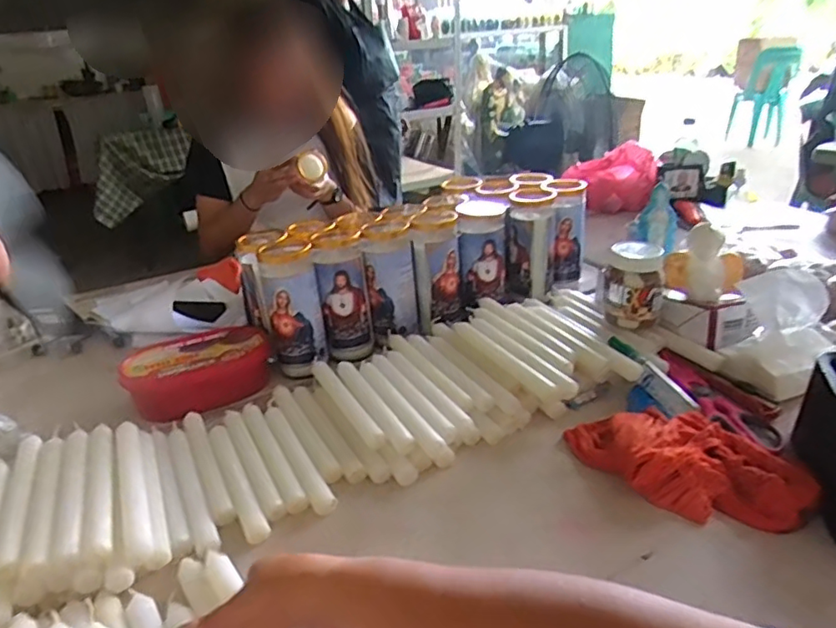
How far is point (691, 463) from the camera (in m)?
0.561
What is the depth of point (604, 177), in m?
1.464
